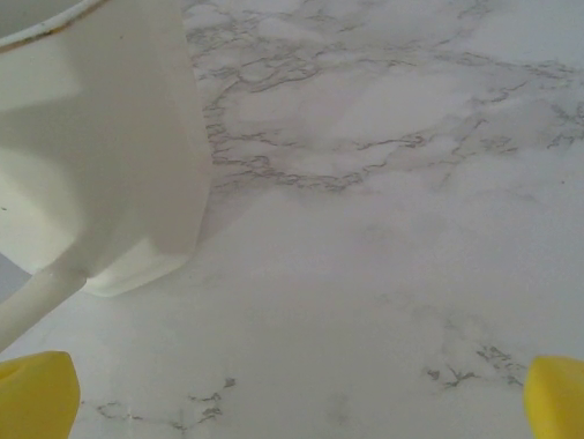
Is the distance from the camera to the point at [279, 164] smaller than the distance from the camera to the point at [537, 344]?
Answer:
No.
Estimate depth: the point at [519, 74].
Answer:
22.9 centimeters.
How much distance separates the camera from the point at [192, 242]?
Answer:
16.8 centimeters.
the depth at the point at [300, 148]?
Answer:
20.9 centimeters.
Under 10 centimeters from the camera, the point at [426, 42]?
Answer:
No.
